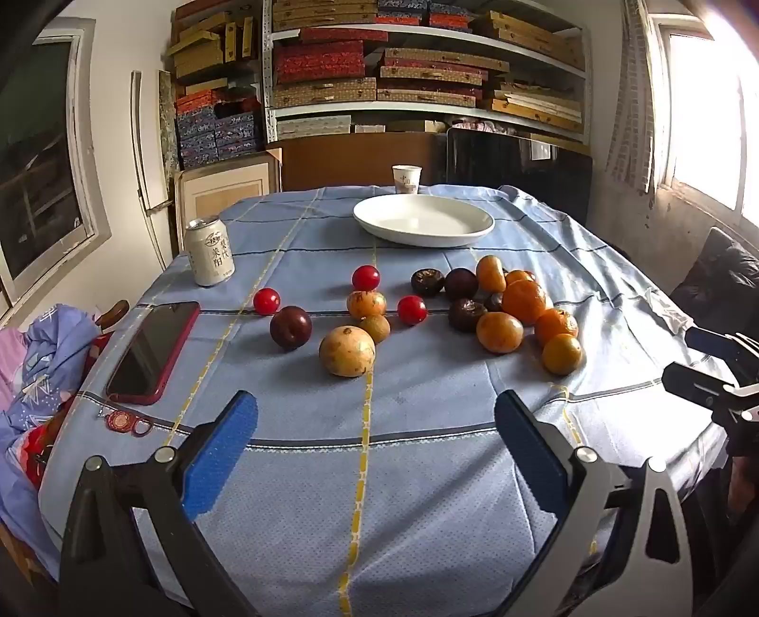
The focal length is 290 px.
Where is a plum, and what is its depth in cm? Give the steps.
Pixel: (291, 327)
Opposite edges: (276, 343), (306, 312)
Span in pixels = √((306 − 276)² + (343 − 312)²) = 43 px
Actual span ≈ 4.0 cm
Depth = focal length × actual span ÷ span in pixels = 290 × 4.0 ÷ 43 = 27.0 cm
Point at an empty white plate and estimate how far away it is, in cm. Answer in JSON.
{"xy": [424, 220], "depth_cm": 54.7}
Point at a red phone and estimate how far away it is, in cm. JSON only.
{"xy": [154, 351], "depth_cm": 24.7}
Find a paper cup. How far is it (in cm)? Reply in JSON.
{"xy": [405, 179], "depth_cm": 65.3}
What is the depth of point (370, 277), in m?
0.34
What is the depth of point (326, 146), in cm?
130.9
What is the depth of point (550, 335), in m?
0.24
